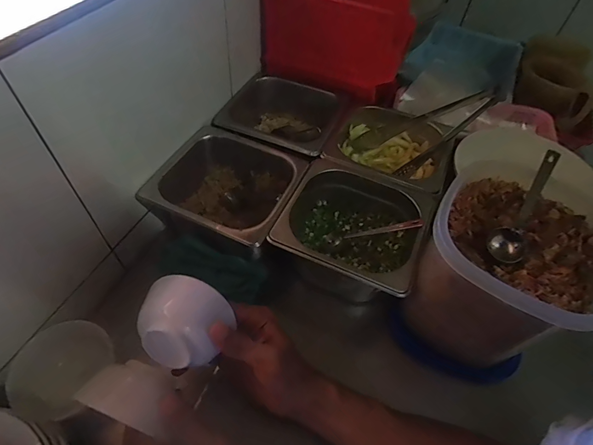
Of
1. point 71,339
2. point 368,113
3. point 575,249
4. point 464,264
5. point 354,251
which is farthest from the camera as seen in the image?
point 368,113

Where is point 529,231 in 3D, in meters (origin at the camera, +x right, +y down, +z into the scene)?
(0.252, 0.009, 0.393)

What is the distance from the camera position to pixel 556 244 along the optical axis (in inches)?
14.23

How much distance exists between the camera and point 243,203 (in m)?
0.551

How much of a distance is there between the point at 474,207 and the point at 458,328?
5.69 inches

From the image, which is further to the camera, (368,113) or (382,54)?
(368,113)

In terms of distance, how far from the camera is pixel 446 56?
2.739ft

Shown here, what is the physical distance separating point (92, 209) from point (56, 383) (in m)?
0.192

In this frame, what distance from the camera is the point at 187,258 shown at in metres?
0.443

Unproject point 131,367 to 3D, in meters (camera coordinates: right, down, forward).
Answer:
(-0.146, 0.129, 0.323)

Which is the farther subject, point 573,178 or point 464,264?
point 573,178

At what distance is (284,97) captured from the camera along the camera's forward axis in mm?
653

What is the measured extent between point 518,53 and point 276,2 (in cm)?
52.1

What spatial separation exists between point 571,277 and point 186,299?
1.162 ft

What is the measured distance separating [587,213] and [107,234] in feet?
1.744

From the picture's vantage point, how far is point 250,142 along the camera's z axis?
0.531 meters

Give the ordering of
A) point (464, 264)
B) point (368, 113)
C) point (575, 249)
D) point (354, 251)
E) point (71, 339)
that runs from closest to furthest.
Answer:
1. point (464, 264)
2. point (575, 249)
3. point (71, 339)
4. point (354, 251)
5. point (368, 113)

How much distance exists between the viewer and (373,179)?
0.492 meters

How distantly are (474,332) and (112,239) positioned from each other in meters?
0.446

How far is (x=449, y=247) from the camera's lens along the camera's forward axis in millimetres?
320

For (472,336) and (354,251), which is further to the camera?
(354,251)

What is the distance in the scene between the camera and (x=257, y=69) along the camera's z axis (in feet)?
2.089

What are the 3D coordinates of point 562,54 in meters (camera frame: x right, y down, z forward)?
(0.503, -0.318, 0.686)
